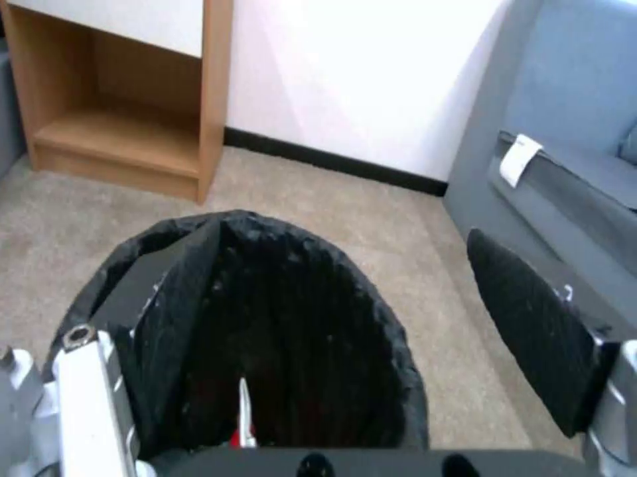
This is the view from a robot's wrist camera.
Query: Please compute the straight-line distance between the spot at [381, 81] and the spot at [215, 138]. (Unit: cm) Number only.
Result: 54.0
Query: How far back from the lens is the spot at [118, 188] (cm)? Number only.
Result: 78.3
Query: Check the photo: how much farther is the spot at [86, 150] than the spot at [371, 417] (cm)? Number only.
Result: 45.4
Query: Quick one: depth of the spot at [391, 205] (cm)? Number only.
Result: 109.2
